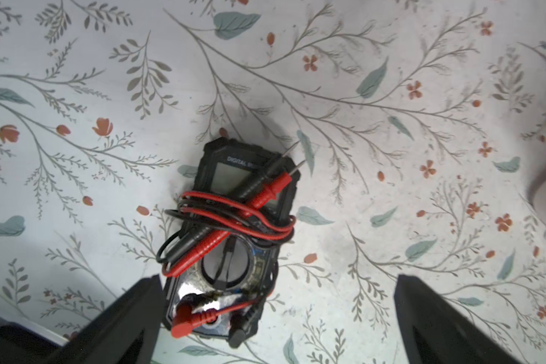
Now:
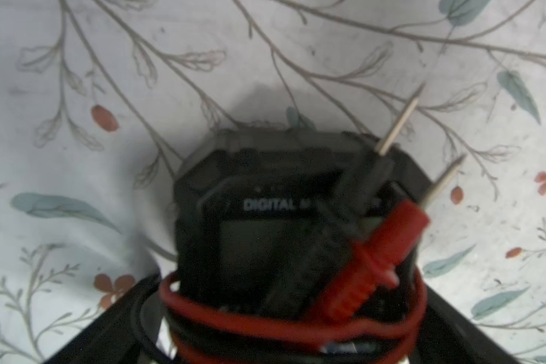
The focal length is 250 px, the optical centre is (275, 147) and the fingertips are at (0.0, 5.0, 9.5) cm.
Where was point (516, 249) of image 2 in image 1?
[421, 211]
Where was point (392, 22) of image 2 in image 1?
[338, 97]
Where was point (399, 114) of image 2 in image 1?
[345, 134]
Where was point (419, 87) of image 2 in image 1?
[353, 122]
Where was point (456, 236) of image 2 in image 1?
[385, 200]
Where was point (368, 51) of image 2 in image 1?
[330, 108]
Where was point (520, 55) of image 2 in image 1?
[395, 109]
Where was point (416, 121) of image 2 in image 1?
[354, 137]
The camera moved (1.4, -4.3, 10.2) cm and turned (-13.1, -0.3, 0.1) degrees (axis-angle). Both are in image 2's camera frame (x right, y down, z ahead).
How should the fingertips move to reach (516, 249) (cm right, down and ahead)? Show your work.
In image 1: (421, 211)
Lens distortion: small
With the camera's turn undone = (421, 211) rotated by (13.1, 0.3, -0.1) degrees = (418, 152)
Parallax in x = 418 - 516 = -98 px
Pixels from centre = 418 - 275 = 143 px
Depth = (focal length * move right - pixels from centre * move ahead) / parallax = (250 * 1.4 - 143 * 10.2) / (-98) = (350 - 1458.6) / (-98) = -1108.6 / (-98) = 11.3 cm
Right of the camera ≈ 10.9 cm
Down from the camera ≈ 4.3 cm
Offset = (right, down, depth) - fingertips = (10.9, 4.3, 11.3) - (0.0, 5.0, 9.5) = (10.9, -0.7, 1.8) cm
Between the fingers? no
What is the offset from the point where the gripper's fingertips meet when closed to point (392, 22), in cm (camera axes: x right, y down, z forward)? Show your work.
In image 1: (338, 97)
Lens distortion: small
With the camera's turn undone = (338, 97) rotated by (13.1, 0.3, -0.1) degrees = (344, 33)
Parallax in x = 344 - 392 = -48 px
Pixels from centre = 344 - 275 = 69 px
Depth = (focal length * move right - pixels from centre * move ahead) / parallax = (250 * 1.4 - 69 * 10.2) / (-48) = (350 - 703.8) / (-48) = -353.8 / (-48) = 7.4 cm
Right of the camera ≈ 3.5 cm
Down from the camera ≈ -3.5 cm
Offset = (right, down, depth) - fingertips = (3.5, -3.5, 7.4) - (0.0, 5.0, 9.5) = (3.5, -8.5, -2.1) cm
Between the fingers? no
